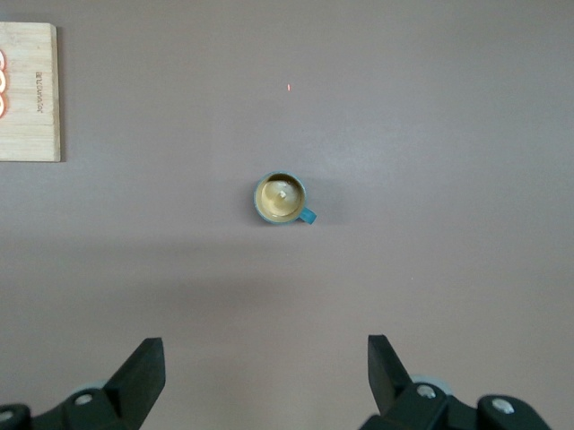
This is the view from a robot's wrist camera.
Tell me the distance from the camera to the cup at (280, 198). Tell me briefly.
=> Roughly 63.2 centimetres from the viewpoint.
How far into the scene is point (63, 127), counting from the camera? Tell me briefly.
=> Maybe 63.0 centimetres.
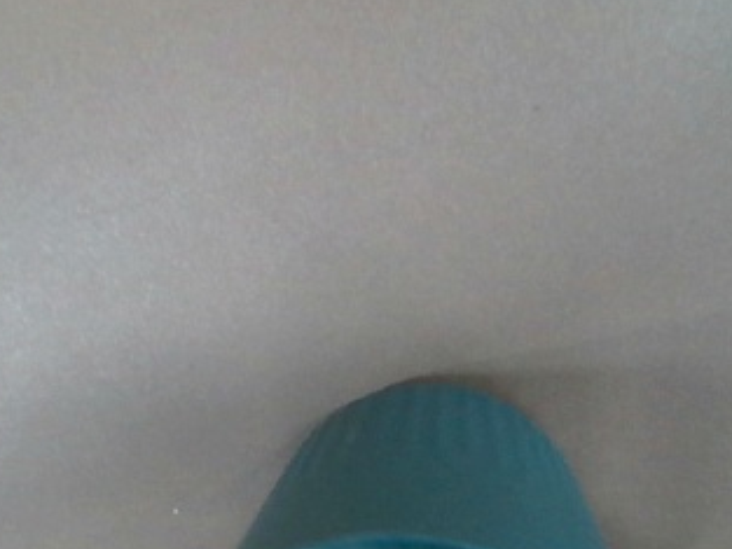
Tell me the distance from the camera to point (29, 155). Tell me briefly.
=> Roughly 23.3 centimetres from the viewpoint.
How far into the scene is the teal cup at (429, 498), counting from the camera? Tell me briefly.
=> Maybe 14.0 centimetres.
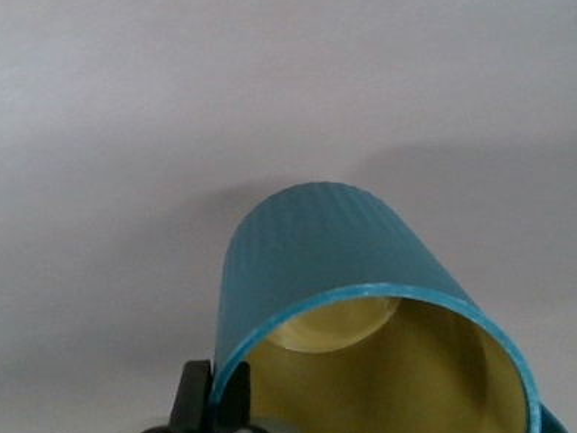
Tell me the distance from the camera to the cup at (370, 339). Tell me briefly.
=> Roughly 23.8 centimetres from the viewpoint.
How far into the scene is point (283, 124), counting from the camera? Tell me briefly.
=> Maybe 28.5 centimetres.
